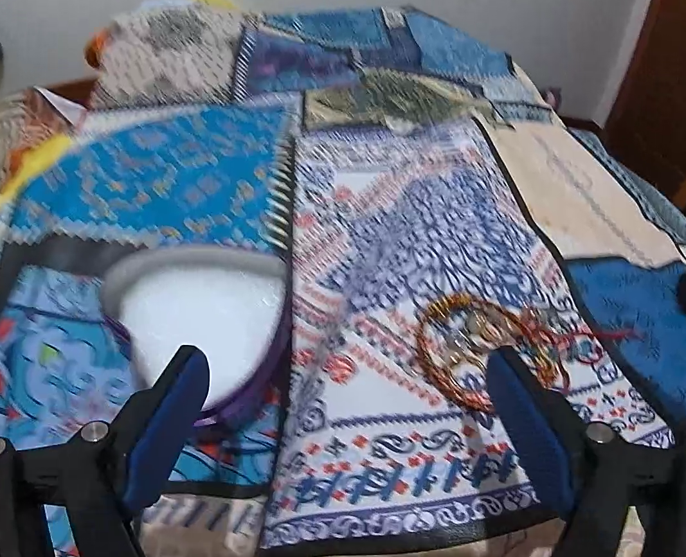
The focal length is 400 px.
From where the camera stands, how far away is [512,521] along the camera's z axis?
0.102 meters

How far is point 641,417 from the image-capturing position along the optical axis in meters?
0.121

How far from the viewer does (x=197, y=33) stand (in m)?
0.486

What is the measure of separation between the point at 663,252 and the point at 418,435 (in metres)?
0.267

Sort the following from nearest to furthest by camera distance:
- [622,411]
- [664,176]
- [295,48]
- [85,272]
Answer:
[622,411] → [85,272] → [295,48] → [664,176]

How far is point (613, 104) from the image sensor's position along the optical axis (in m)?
1.669

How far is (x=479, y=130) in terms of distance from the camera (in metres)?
0.306

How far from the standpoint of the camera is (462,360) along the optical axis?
16.2 cm

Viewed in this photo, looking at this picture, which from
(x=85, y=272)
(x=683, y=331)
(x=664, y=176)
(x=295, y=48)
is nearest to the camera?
(x=683, y=331)

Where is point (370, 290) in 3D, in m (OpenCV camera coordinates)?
(0.013, 0.006, 0.193)

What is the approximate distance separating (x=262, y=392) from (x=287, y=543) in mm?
75

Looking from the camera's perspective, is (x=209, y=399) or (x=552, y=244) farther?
(x=552, y=244)

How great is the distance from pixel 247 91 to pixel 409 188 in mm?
375

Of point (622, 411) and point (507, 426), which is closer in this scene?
point (507, 426)

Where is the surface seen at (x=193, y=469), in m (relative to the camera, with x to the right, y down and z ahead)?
(-0.065, 0.085, 0.151)

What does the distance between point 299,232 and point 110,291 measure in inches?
5.09

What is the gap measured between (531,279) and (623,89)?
2209mm

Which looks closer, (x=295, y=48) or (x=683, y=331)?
(x=683, y=331)

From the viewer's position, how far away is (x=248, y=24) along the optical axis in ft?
1.819

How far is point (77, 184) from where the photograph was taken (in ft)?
0.784

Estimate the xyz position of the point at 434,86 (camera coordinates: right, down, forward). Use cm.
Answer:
(12.7, -26.2, 48.7)

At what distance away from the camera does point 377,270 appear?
205mm

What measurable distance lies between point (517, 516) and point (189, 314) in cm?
16.6
